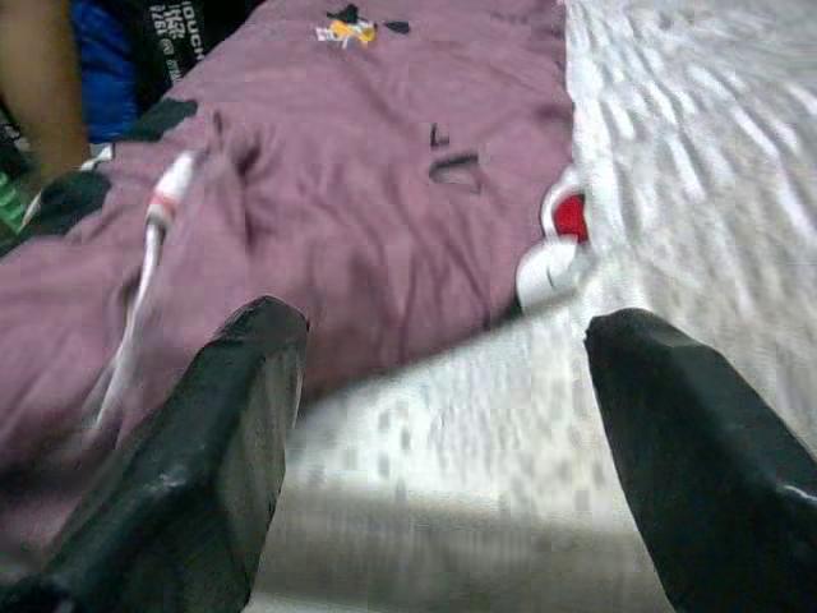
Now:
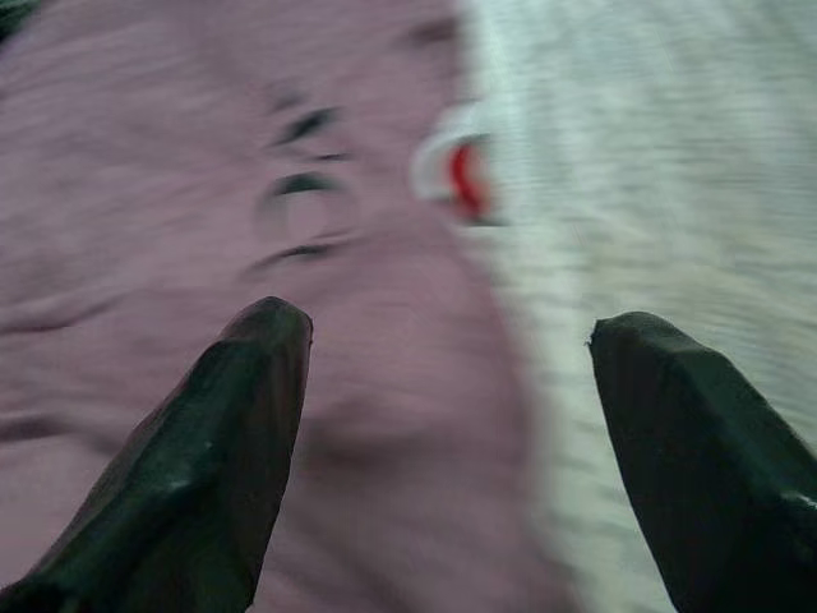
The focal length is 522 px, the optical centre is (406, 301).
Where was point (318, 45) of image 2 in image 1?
[460, 107]
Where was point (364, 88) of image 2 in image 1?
[497, 144]
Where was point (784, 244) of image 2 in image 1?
out of view
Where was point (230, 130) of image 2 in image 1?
[398, 154]
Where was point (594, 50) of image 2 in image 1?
[665, 152]
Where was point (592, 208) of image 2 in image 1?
[652, 261]
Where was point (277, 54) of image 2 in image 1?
[429, 107]
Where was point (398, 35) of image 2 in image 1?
[521, 111]
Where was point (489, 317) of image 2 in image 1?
hidden
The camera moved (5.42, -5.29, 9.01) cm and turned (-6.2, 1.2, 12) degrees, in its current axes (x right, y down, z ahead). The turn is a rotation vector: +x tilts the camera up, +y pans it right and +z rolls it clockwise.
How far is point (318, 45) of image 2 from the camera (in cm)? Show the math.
Match in image 1: (460, 107)
Lens distortion: small
Without the rotation = (460, 107) rotated by (6.2, -1.2, -12) degrees = (402, 34)
Disparity in x = 402 - 318 = 84 px
Pixels from centre = 402 - 406 = -4 px
Depth = (focal length * move right - pixels from centre * move ahead) / disparity = (522 * 5.42 - (-4) * 9.01) / 84 = (2829.24 - (-36.04)) / 84 = 2865.28 / 84 = 34.1 cm
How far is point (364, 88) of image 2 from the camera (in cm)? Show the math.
Match in image 1: (497, 144)
Lens distortion: small
Without the rotation = (497, 144) rotated by (6.2, -1.2, -12) degrees = (447, 66)
Disparity in x = 447 - 364 = 83 px
Pixels from centre = 447 - 406 = 41 px
Depth = (focal length * move right - pixels from centre * move ahead) / disparity = (522 * 5.42 - 41 * 9.01) / 83 = (2829.24 - 369.41) / 83 = 2459.83 / 83 = 29.6 cm
